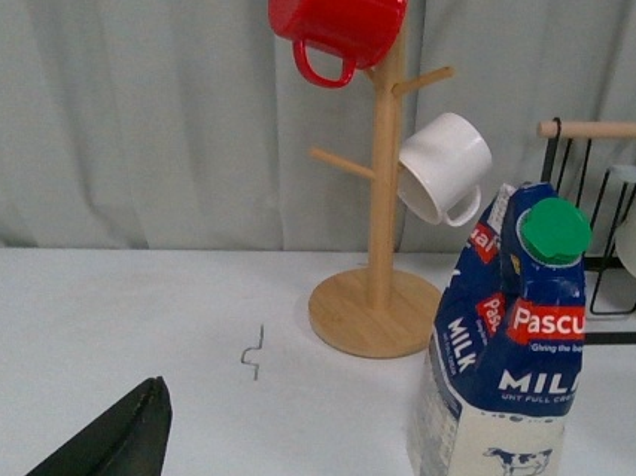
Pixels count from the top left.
- need to line up on the milk seen at (505, 400), how much each way
Options: 6.9 centimeters to the right; 13.9 centimeters up | 6.9 centimeters to the left; 13.9 centimeters down | 6.9 centimeters to the left; 13.9 centimeters up | 6.9 centimeters to the right; 13.9 centimeters down
- 6.9 centimeters to the right; 13.9 centimeters down
- What forward advance puts the fingertips level with the milk seen at (505, 400)?
Options: 26.1 centimeters | 87.1 centimeters | 14.3 centimeters | 47.7 centimeters
- 14.3 centimeters
